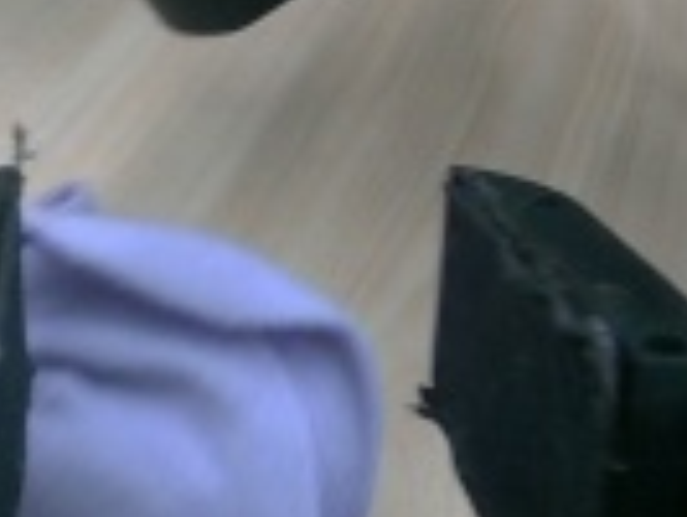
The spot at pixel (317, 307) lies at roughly 178 millimetres from the camera.
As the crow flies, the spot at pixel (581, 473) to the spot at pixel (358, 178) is 150 millimetres.
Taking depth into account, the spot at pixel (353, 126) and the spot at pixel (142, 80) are 46 millimetres apart.
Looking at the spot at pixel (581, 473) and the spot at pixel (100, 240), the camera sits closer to the spot at pixel (581, 473).
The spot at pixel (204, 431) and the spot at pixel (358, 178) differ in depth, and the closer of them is the spot at pixel (204, 431).
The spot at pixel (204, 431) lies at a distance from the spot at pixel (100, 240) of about 32 millimetres.
